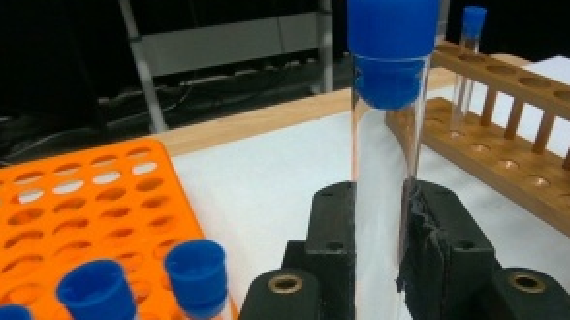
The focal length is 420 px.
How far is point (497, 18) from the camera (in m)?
1.332
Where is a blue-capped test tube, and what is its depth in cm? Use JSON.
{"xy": [94, 293], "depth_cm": 11.0}
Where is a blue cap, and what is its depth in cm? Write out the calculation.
Location: (194, 262)
Edges: (195, 241), (195, 319)
Size in the image = 319 - 241 = 78 px
Actual size: about 2.2 cm
Distance = focal length * actual size / size in the image = 420 * 2.2 / 78 = 11.8 cm
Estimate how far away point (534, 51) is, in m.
1.245
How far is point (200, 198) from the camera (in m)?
0.333
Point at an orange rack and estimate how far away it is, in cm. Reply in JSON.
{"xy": [57, 212], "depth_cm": 24.5}
